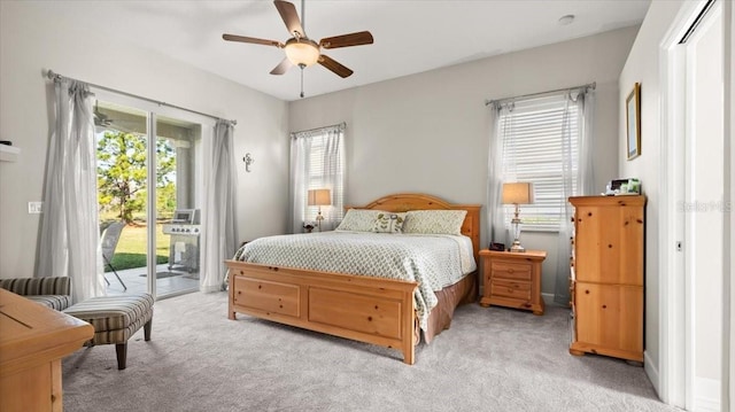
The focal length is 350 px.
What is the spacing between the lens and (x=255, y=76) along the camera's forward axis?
478 centimetres

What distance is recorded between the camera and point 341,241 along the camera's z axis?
10.0 ft

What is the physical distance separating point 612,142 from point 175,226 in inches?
200

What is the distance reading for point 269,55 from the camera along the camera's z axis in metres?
4.17

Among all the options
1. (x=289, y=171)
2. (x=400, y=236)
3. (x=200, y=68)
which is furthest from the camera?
(x=289, y=171)

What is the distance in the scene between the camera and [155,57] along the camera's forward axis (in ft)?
13.3

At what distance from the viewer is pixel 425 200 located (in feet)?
15.0

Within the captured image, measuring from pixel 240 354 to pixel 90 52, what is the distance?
3.34 metres

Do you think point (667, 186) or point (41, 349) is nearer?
point (41, 349)

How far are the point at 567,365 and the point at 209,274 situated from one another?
4.10 m

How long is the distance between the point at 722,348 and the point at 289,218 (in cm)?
514

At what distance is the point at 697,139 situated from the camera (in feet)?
6.52

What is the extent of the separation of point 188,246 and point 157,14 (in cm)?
269

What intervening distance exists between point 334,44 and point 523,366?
278cm

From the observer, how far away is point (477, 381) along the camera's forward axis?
7.16 ft

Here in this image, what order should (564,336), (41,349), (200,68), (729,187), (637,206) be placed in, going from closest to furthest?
(41,349)
(729,187)
(637,206)
(564,336)
(200,68)

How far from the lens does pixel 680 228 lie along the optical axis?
1.93 m

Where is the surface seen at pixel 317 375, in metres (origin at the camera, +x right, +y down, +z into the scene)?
(-0.32, 1.10, 2.26)

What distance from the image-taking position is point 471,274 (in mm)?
4016

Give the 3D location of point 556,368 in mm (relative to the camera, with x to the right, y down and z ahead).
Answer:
(1262, 1090, 2336)

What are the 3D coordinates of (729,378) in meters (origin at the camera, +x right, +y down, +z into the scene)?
(1.31, 0.62, 1.27)

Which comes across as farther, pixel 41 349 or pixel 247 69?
pixel 247 69

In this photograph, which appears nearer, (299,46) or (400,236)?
(299,46)
